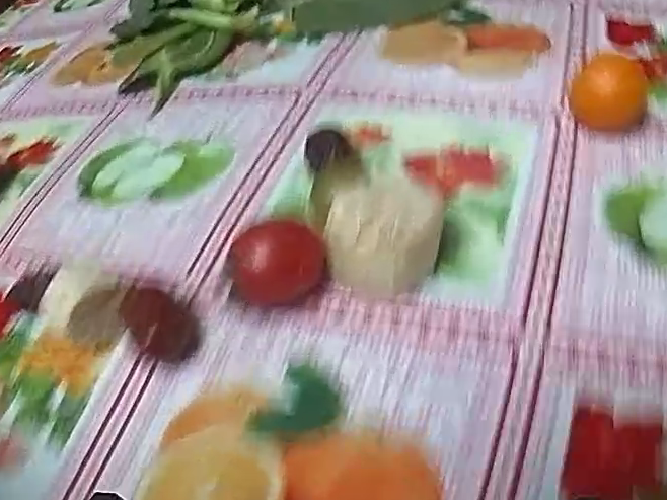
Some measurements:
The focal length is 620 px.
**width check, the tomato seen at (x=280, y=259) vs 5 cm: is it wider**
No.

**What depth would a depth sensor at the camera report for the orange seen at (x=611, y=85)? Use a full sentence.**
The distance from the camera to the orange seen at (x=611, y=85) is 21.2 cm.

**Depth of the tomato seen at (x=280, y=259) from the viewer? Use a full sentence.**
From where the picture was taken, the tomato seen at (x=280, y=259) is about 18.9 cm away.

